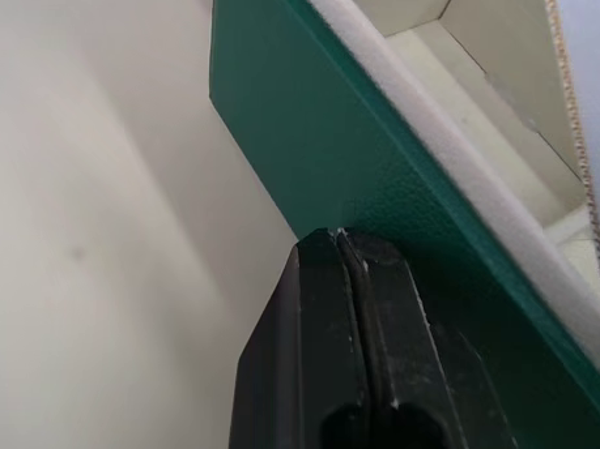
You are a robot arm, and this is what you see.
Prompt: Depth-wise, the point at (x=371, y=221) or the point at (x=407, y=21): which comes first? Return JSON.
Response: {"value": "point at (x=371, y=221)"}

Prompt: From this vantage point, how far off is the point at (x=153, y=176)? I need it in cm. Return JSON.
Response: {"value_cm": 13.2}

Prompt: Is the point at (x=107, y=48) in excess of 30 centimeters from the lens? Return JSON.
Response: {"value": false}

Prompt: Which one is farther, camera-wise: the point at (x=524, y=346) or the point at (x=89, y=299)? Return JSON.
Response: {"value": "point at (x=89, y=299)"}

